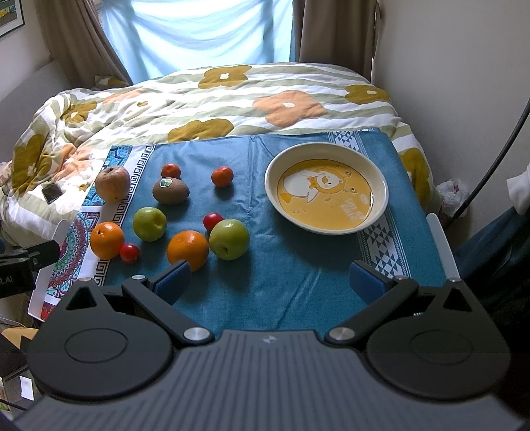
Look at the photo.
Query: Please work out how wide the green apple is. I need it in mm. Digits only.
Result: 55
Query: Where along the depth axis is the empty cream-and-yellow duck bowl, counting from the camera in mm? Digits only.
Result: 412
Query: Looking at this photo, what's the depth of the blue cloth in mm? Digits only.
Result: 301
